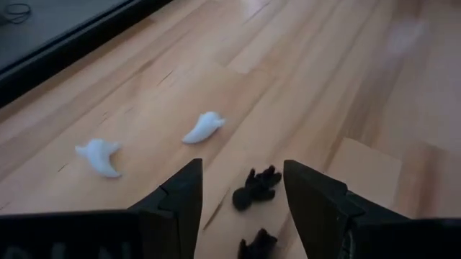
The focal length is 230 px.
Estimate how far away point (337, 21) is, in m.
0.27
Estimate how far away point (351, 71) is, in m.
0.22
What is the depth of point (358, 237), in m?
0.06
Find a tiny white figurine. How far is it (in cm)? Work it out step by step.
Position in the image: (210, 121)
Edges: (184, 142), (218, 114)
Span in pixels = sqrt((218 - 184)^2 + (142 - 114)^2) = 44 px
Real span: about 3.2 cm
Depth = focal length * real span / span in pixels = 230 * 3.2 / 44 = 16.7 cm
